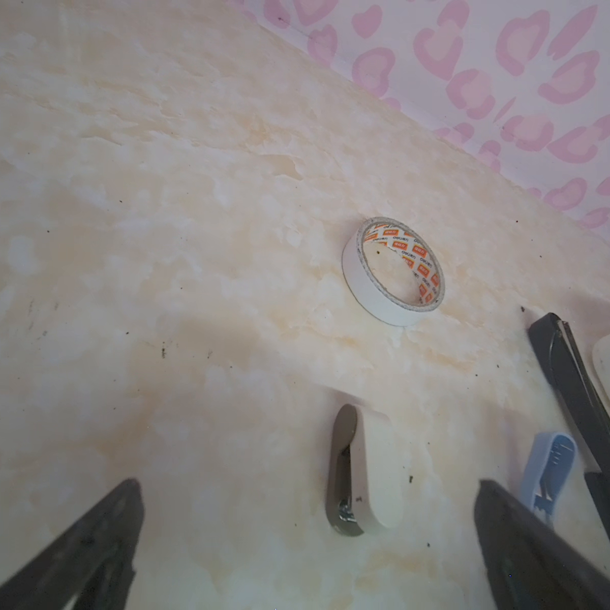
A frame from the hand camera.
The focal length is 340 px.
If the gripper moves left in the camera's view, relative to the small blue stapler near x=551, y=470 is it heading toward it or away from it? Away from it
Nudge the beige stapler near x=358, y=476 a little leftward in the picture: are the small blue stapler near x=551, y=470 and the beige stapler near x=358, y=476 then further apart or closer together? Further apart
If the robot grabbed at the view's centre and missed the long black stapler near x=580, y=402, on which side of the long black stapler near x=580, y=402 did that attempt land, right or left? Left
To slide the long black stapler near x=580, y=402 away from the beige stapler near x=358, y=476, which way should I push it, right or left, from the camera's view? Right
